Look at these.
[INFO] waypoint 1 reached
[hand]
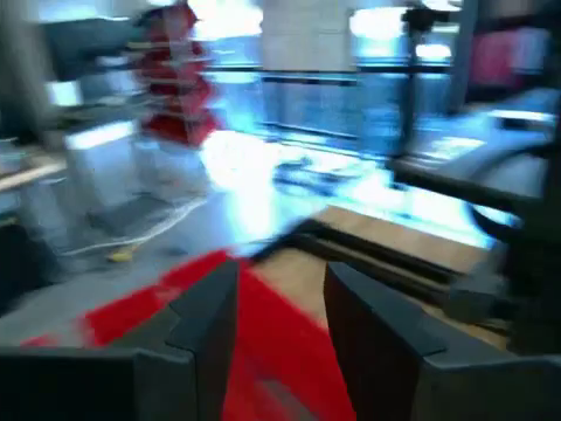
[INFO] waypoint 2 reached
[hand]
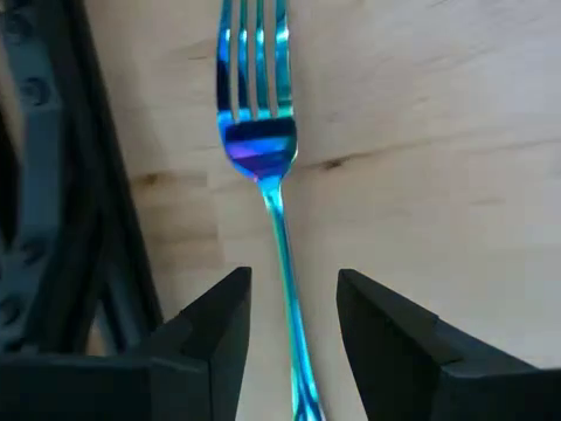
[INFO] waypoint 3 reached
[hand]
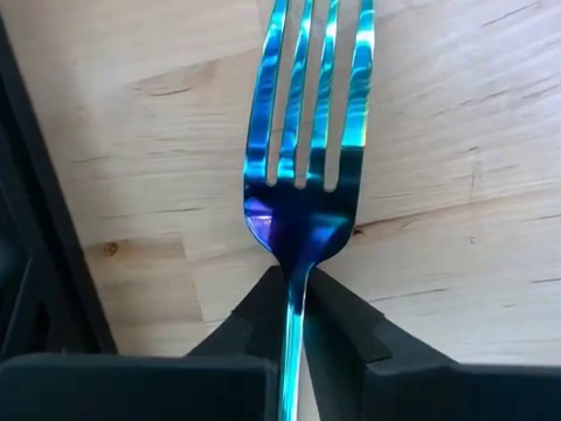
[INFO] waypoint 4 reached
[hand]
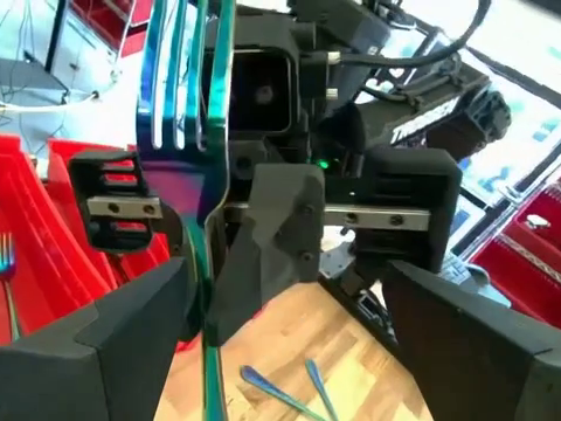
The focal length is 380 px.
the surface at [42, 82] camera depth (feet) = 9
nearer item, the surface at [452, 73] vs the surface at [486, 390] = surface at [486, 390]
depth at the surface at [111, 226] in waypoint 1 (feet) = 10
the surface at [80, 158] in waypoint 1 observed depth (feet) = 9
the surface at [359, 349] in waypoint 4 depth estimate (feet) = 2
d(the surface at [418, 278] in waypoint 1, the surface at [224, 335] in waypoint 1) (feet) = 2
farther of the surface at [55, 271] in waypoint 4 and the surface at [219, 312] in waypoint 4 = surface at [55, 271] in waypoint 4
